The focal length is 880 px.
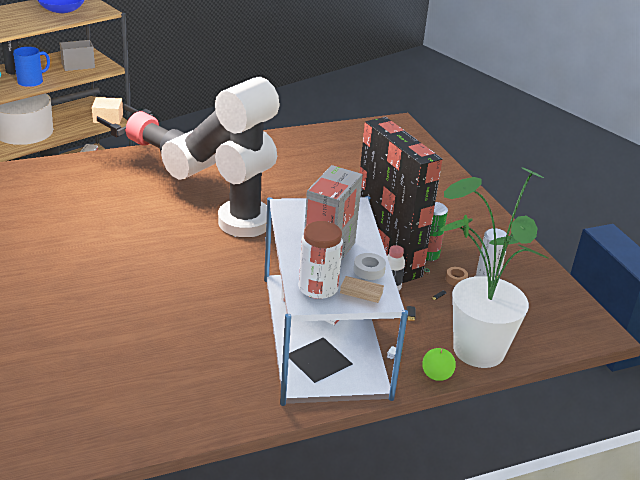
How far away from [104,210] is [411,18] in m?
3.687

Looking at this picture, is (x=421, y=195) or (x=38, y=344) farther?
(x=421, y=195)

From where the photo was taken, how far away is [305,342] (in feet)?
5.772

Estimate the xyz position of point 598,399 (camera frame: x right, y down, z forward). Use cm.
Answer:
(95.9, 54.9, 304.4)

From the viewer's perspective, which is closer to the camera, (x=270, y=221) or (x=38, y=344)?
(x=38, y=344)

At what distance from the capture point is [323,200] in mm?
1556

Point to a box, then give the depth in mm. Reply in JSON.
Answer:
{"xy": [400, 190], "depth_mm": 1880}

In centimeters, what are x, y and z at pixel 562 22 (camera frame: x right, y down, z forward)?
(130.7, -117.2, 476.3)

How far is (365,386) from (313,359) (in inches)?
4.67

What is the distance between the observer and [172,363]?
1705 millimetres

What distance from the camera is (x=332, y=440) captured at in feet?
9.216

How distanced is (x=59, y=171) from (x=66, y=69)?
882 mm

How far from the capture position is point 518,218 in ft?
5.173

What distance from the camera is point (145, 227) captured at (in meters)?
2.078

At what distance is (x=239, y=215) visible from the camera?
2.065 m

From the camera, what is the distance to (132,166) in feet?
7.561

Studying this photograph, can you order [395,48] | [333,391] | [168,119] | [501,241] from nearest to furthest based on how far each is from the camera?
[333,391], [501,241], [168,119], [395,48]

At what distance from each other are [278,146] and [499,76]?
3091 millimetres
